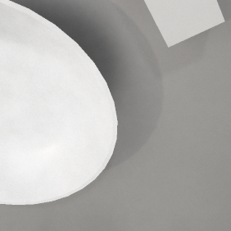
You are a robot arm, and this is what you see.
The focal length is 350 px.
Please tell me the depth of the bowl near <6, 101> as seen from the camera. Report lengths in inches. 10.5
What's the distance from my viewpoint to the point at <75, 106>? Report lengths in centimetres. 26.1
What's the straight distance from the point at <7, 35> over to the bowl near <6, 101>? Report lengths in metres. 0.055
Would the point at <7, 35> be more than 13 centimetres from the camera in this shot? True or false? True
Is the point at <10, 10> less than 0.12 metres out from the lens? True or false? False
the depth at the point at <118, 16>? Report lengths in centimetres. 22.4
